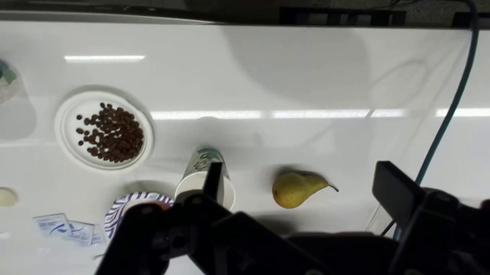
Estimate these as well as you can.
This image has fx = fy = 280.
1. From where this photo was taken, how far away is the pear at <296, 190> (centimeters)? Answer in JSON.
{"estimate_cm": 48.8}
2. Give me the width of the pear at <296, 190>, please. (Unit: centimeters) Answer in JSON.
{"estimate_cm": 5.7}
